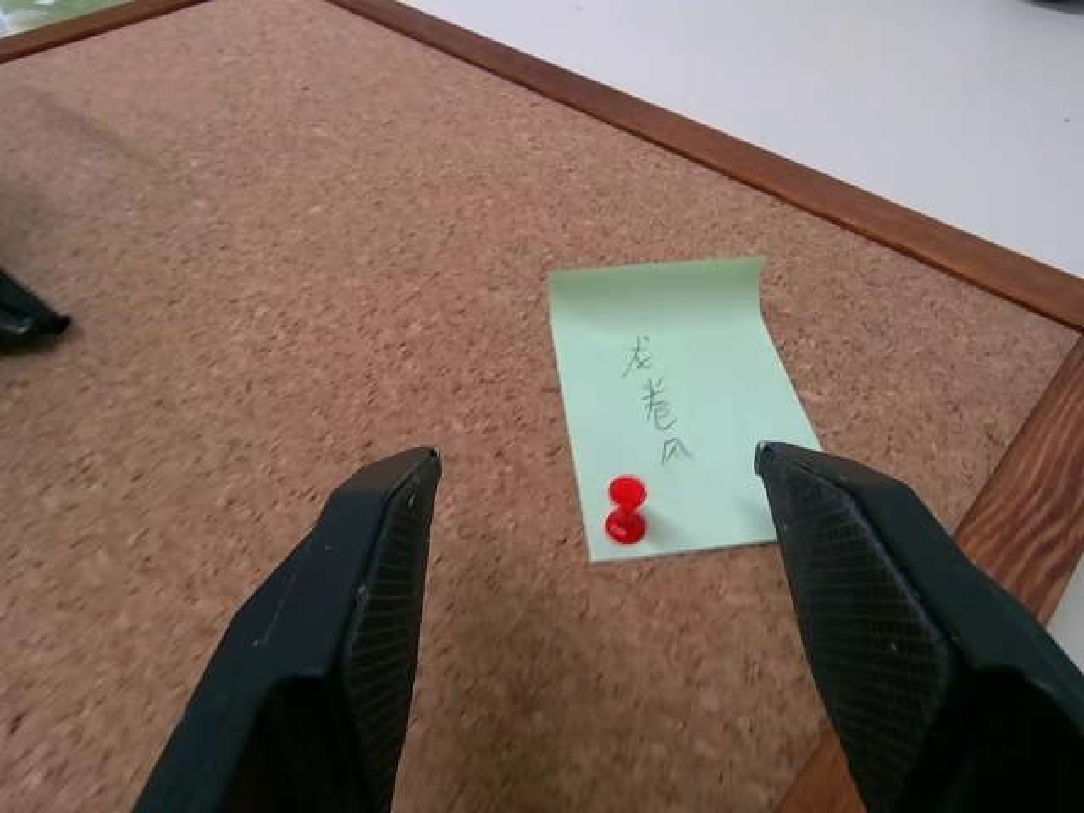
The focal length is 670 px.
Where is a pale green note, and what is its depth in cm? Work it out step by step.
Location: (674, 385)
Edges: (569, 421), (789, 385)
Size in pixels = sqrt((789 - 569)**2 + (421 - 385)**2) = 223 px
Physical size ~ 5.1 cm
Depth = focal length * physical size / size in pixels = 670 * 5.1 / 223 = 15.3 cm
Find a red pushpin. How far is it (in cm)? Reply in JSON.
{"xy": [627, 525], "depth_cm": 12.6}
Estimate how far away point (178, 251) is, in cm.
18.3
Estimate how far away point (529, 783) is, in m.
0.10
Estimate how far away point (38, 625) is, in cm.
11.6
